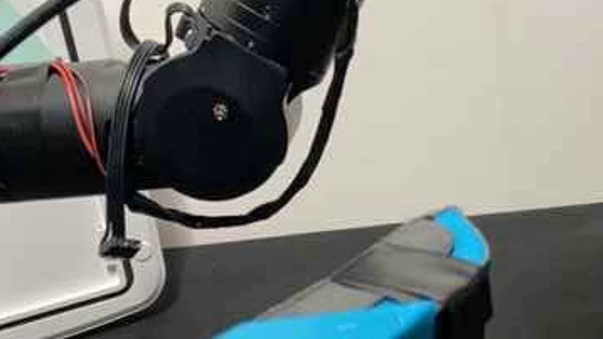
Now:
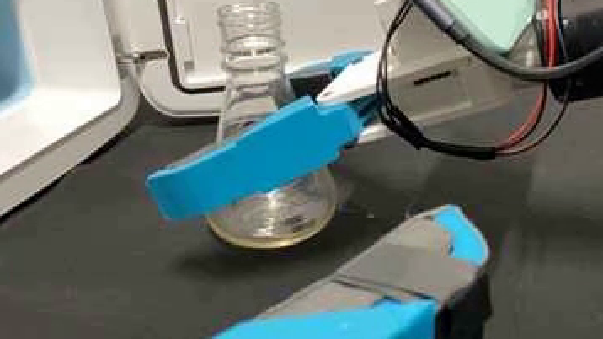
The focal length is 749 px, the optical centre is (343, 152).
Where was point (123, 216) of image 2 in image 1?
out of view
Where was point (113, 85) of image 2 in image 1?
out of view
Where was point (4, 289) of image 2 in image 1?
out of view
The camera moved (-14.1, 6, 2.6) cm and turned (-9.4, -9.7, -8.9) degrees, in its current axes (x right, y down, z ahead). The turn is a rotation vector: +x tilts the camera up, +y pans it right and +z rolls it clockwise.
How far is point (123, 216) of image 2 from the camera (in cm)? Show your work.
Match in image 1: out of view, so can't triangulate
Estimated depth ≈ 48.3 cm
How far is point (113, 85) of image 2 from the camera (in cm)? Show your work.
Match in image 1: out of view, so can't triangulate
Estimated depth ≈ 60.5 cm
